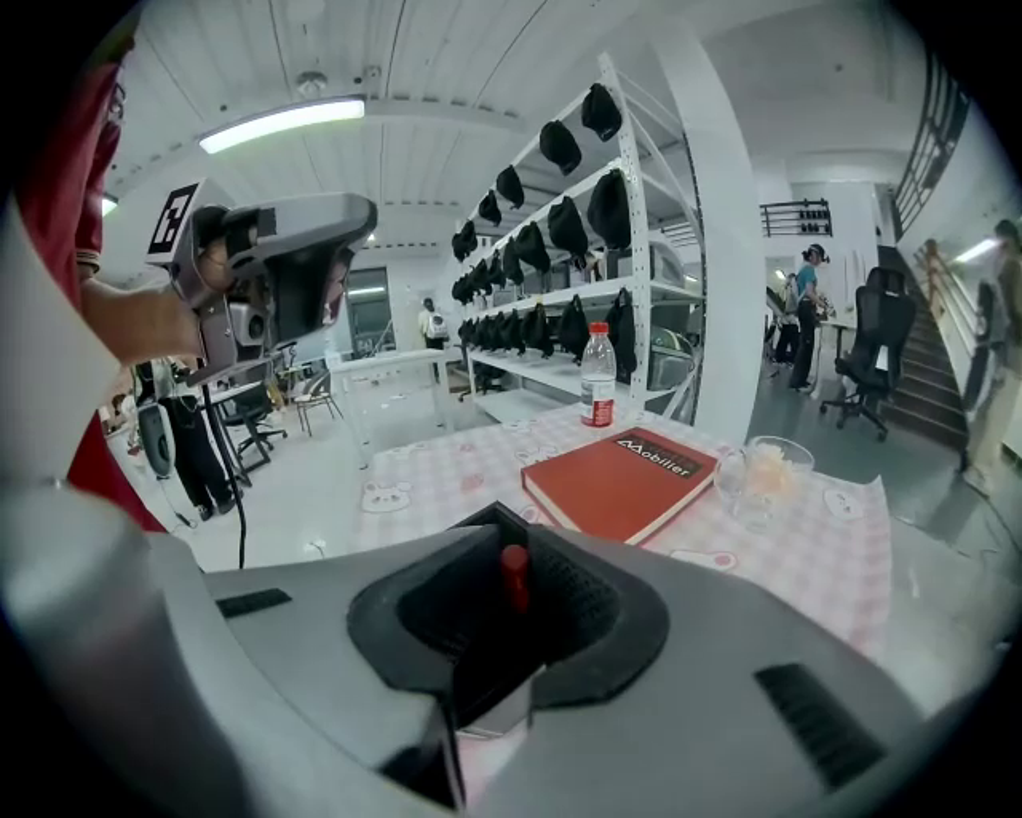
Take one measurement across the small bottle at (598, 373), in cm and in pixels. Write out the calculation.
Actual span ≈ 19.2 cm
Opposite edges: (598, 321), (598, 425)
Span in pixels = 425 - 321 = 104 px
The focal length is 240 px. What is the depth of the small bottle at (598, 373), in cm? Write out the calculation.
Depth = focal length * actual span / span in pixels = 240 * 19.2 / 104 = 44.3 cm
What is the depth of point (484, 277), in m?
1.588
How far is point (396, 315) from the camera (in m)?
4.710
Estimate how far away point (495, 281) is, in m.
1.480
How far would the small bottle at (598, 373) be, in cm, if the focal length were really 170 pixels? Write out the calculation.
Depth = focal length * actual span / span in pixels = 170 * 19.2 / 104 = 31.4 cm
